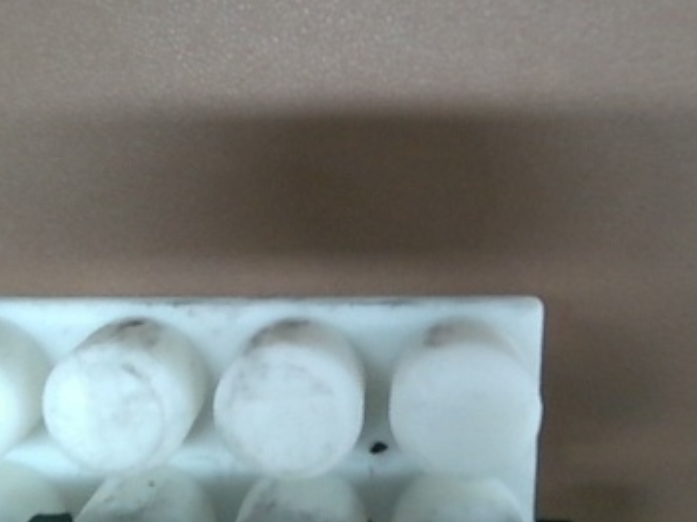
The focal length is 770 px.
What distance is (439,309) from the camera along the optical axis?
0.478 ft

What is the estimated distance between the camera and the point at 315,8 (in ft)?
0.463

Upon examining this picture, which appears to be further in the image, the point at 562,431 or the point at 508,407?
the point at 562,431

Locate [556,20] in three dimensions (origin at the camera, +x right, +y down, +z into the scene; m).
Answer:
(0.038, -0.044, 0.139)

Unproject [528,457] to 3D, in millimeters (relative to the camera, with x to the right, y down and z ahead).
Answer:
(34, 37, 146)

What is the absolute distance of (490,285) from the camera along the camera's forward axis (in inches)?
5.93

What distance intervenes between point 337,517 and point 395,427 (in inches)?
0.82

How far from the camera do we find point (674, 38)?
139 millimetres

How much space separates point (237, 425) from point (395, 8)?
80 millimetres

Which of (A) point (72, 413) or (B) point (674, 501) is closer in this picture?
(A) point (72, 413)

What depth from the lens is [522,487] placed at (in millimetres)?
149

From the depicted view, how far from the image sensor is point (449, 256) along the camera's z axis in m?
0.150

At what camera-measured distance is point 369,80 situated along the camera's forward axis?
14.3cm

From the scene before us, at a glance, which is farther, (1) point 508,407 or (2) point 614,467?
(2) point 614,467

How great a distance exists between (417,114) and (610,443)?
0.254ft

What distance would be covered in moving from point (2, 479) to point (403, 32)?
0.378ft

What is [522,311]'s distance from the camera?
146 millimetres

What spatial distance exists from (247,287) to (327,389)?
30 millimetres

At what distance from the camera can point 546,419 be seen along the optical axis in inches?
6.16

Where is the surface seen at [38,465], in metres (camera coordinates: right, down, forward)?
(-0.062, 0.041, 0.155)
